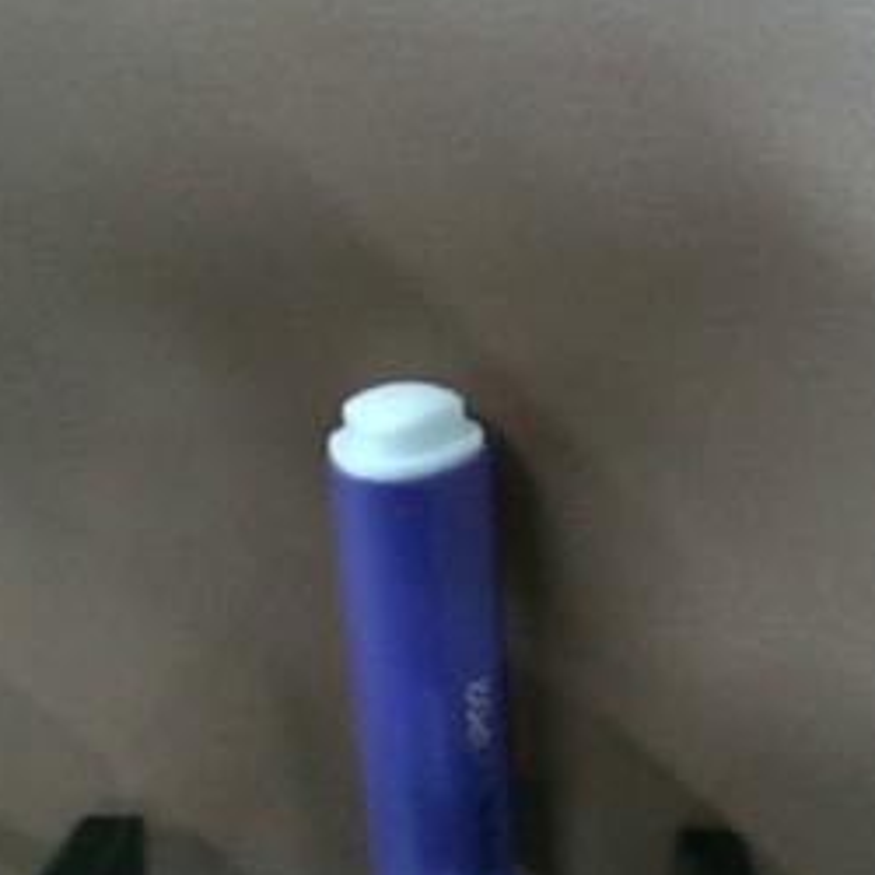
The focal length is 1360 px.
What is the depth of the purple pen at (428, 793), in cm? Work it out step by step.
True size ~ 1.5 cm
Opposite edges: (366, 798), (509, 787)
Size in pixels = sqrt((509 - 366)**2 + (798 - 787)**2) = 143 px
Distance = focal length * true size / size in pixels = 1360 * 1.5 / 143 = 14.3 cm
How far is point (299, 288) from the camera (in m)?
0.13
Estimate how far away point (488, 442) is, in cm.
13.4
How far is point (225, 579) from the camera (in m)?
0.14
